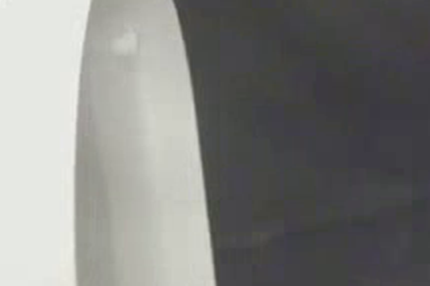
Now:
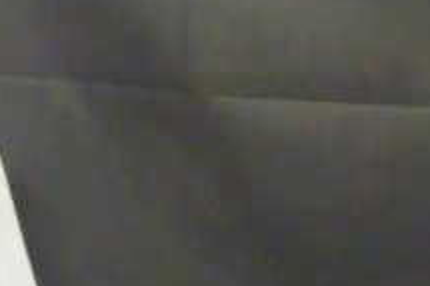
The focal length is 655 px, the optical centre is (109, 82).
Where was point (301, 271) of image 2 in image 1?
[376, 137]
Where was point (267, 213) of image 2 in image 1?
[347, 85]
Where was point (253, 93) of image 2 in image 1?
out of view
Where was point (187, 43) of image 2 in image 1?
out of view
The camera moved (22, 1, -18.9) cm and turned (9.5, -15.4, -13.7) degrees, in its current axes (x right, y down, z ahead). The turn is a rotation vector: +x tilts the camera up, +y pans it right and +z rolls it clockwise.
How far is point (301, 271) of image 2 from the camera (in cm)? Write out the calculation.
Same point in image 1: (376, 137)
Lens distortion: too large to triangulate
Depth by eye ≈ 77.2 cm
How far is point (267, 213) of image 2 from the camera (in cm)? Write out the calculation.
Same point in image 1: (347, 85)
Lens distortion: too large to triangulate
Depth by eye ≈ 77.1 cm
